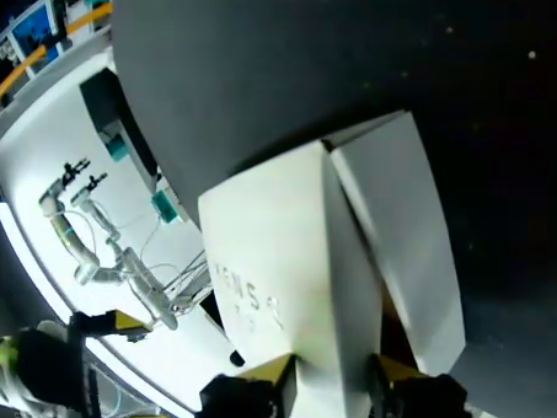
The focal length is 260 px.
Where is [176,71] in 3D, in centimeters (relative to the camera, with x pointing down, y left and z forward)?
(-14.0, 10.7, 22.0)

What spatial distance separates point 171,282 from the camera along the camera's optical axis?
6.241ft

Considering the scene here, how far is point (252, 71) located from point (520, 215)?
0.480 ft

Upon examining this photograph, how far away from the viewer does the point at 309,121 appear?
0.124 metres

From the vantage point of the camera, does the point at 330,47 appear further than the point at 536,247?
Yes

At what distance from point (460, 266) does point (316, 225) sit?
0.236 ft

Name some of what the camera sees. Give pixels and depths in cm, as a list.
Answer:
- box (311, 248): 8.4 cm

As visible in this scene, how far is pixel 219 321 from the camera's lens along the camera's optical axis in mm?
1795

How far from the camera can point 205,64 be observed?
169 millimetres

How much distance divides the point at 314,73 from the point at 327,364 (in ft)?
0.406

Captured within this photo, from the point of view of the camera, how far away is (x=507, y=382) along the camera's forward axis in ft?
0.288

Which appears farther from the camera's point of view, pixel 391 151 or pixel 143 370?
pixel 143 370

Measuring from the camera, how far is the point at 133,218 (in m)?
2.668

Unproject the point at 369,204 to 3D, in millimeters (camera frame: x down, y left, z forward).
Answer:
(-2, -26, 72)

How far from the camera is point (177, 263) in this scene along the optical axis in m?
2.941

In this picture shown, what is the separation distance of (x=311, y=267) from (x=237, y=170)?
0.165m

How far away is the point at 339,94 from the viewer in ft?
0.325

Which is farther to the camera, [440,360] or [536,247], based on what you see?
[440,360]
